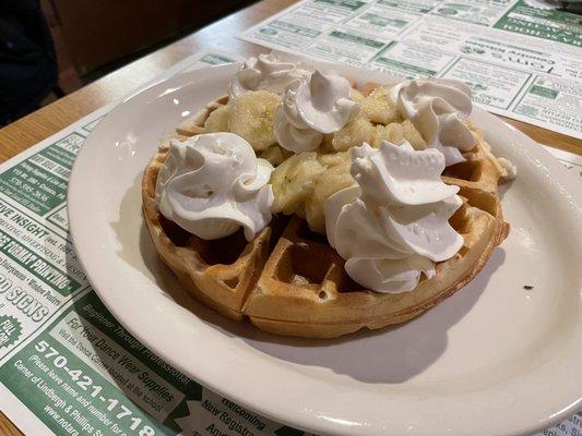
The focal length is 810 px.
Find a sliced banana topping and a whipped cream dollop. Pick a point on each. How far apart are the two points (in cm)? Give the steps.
Sliced banana topping: at (254, 118), depth ≈ 43.9 cm
Whipped cream dollop: at (393, 217), depth ≈ 37.1 cm
Offset across the image ≈ 8.5 cm
Depth offset = 43.9 − 37.1 = 6.8 cm
Distance = √(offset across the image² + depth offset²) = √(8.5² + 6.8²) = 10.9 cm
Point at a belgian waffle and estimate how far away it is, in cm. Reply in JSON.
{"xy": [312, 267], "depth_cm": 41.0}
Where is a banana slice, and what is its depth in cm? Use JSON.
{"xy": [324, 192], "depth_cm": 39.5}
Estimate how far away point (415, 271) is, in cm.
37.9
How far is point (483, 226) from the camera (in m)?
0.411
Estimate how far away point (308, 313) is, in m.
0.381
